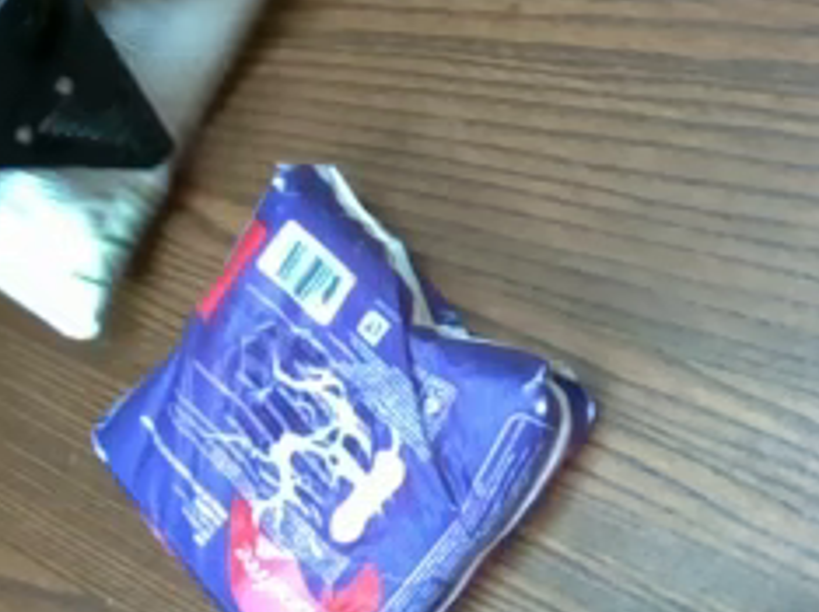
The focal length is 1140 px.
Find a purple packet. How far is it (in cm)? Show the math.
Pixel: (341, 445)
Endpoints: (191, 319), (475, 568)
Span in pixels = sqrt((475 - 191)^2 + (568 - 319)^2) = 378 px
Real span ≈ 12.2 cm
Distance = focal length * real span / span in pixels = 1140 * 12.2 / 378 = 36.8 cm
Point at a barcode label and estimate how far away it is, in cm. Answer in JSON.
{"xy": [302, 264], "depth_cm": 36.1}
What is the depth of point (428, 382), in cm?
33.8
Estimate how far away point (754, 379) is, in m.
0.355
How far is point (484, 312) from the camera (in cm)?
39.6
